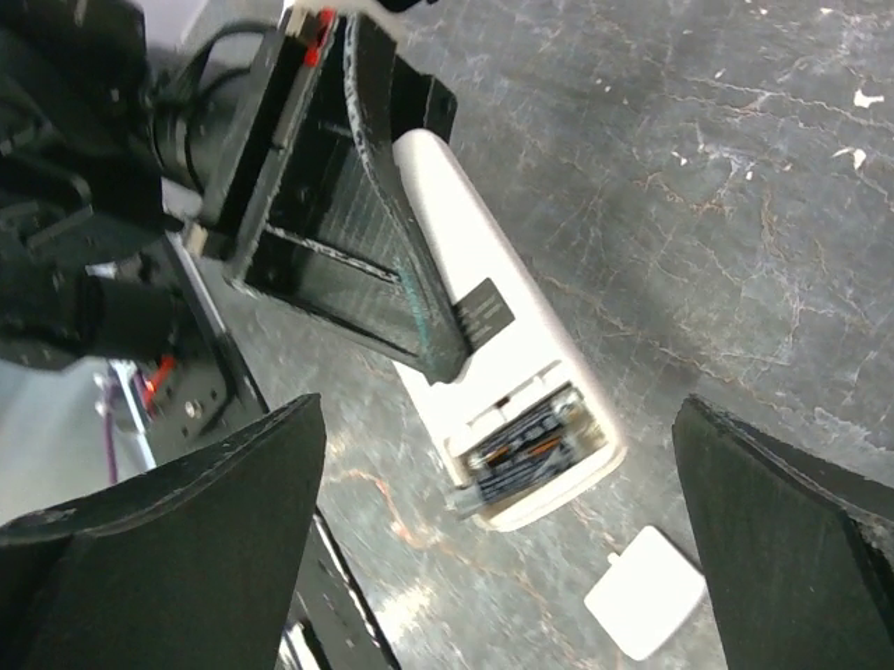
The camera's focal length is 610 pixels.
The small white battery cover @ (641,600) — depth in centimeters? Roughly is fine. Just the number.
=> 26
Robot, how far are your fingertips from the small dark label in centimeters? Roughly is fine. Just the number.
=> 4
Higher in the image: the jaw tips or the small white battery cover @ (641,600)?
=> the jaw tips
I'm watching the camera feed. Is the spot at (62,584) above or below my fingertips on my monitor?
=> below
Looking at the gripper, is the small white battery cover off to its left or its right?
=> right
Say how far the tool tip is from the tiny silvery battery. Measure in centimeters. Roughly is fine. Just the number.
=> 3
